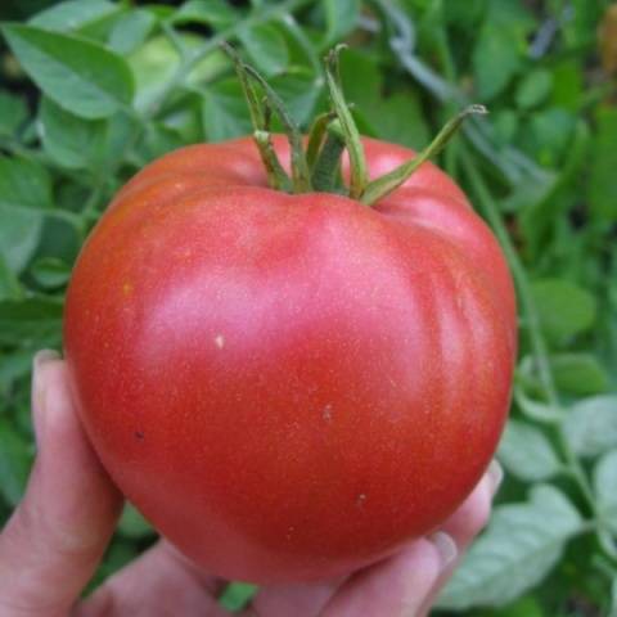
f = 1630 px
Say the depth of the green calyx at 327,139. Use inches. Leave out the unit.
14.7
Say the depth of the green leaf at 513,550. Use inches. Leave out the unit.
18.9
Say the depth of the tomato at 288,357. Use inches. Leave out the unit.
13.7
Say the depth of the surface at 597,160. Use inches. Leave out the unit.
21.9
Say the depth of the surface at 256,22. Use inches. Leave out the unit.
18.4
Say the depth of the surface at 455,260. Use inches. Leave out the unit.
14.5
